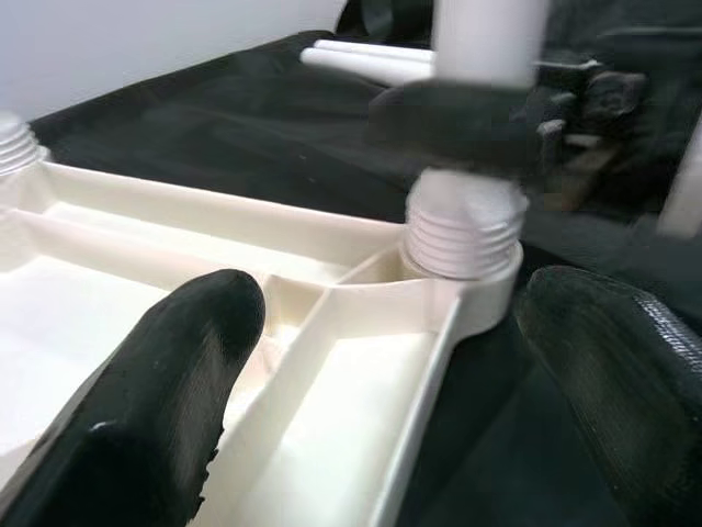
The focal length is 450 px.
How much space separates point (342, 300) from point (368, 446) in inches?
2.59

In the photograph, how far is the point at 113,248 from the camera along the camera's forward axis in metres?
0.265

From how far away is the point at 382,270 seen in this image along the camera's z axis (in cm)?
23.1

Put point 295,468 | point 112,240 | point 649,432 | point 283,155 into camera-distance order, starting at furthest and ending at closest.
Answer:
point 283,155 → point 112,240 → point 295,468 → point 649,432

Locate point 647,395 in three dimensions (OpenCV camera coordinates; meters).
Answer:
(0.042, 0.020, 0.063)

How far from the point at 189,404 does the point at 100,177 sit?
286mm

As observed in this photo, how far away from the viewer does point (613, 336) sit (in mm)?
71

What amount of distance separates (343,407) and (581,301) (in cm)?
13.4

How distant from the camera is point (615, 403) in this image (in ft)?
0.229

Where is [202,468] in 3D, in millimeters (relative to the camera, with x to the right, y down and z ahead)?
(-26, 35, 74)

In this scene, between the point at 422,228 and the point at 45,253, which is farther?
the point at 45,253

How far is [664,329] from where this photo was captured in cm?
6.7

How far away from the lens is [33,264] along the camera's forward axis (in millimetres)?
296

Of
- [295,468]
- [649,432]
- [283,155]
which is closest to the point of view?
[649,432]

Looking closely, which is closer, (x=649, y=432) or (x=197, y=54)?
(x=649, y=432)

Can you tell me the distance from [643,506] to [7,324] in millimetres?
312

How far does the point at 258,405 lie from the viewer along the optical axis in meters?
0.176

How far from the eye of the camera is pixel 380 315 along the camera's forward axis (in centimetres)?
21.3

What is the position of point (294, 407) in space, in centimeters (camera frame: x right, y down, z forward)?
(-2.7, 6.4, 19.3)

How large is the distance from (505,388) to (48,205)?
1.111 feet

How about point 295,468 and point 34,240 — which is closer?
point 295,468

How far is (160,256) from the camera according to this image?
0.251 metres

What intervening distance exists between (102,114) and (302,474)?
1.708ft
